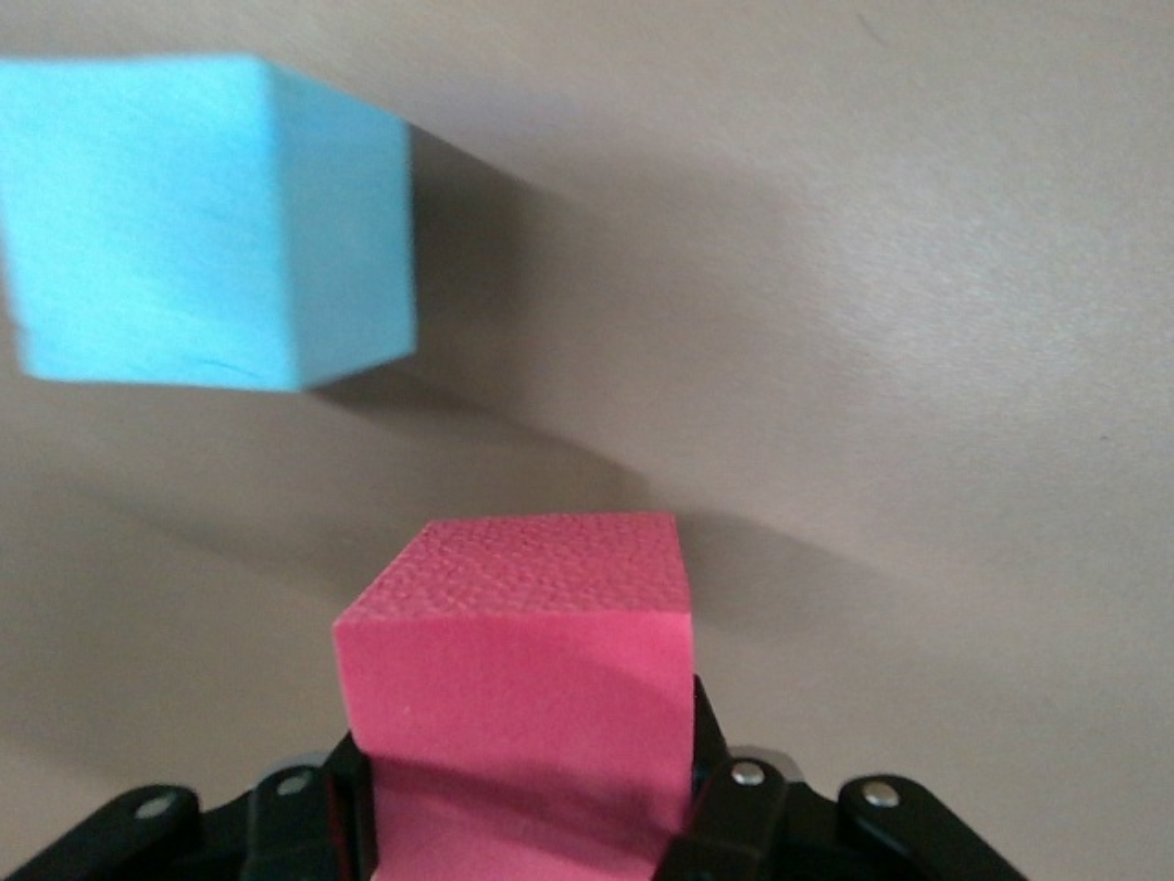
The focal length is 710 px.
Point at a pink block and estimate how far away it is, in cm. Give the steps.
Location: (516, 656)
Endpoints: (345, 697), (692, 697)
Apparent size = 692 − 345 = 347 px
Actual size ≈ 5.4 cm
Depth = focal length × actual size ÷ apparent size = 710 × 5.4 ÷ 347 = 11.0 cm
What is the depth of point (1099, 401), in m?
0.17
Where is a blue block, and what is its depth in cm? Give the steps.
Location: (206, 211)
Endpoints: (207, 57), (207, 384)
Apparent size = 384 − 57 = 327 px
Actual size ≈ 5.7 cm
Depth = focal length × actual size ÷ apparent size = 710 × 5.7 ÷ 327 = 12.4 cm
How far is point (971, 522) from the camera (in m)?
0.18
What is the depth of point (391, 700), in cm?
11.1
